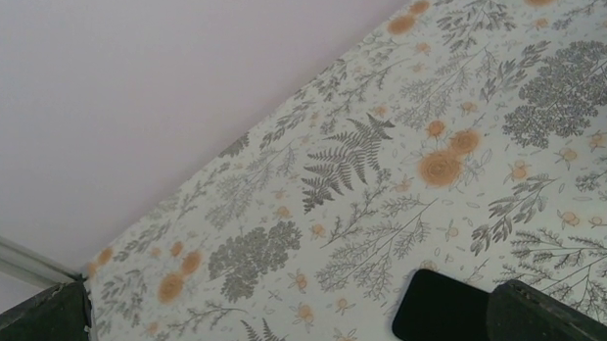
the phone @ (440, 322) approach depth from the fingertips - 7.9 inches.
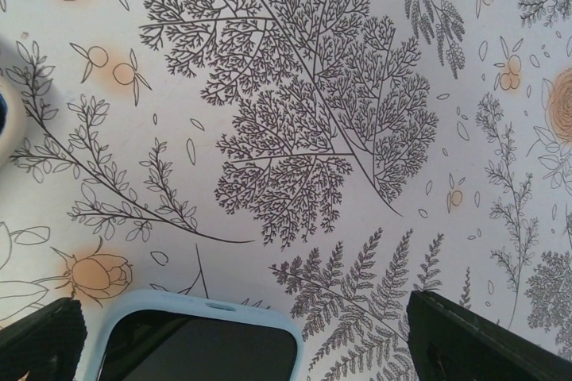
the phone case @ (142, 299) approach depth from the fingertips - 0.6 inches.
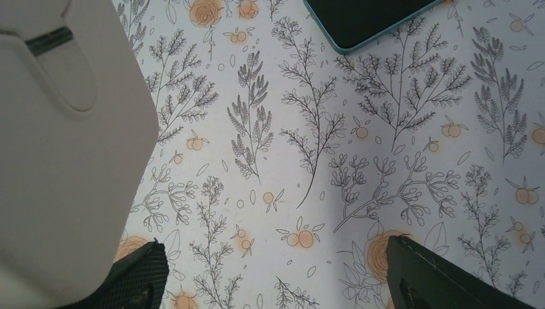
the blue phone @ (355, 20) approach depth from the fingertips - 7.0 inches.
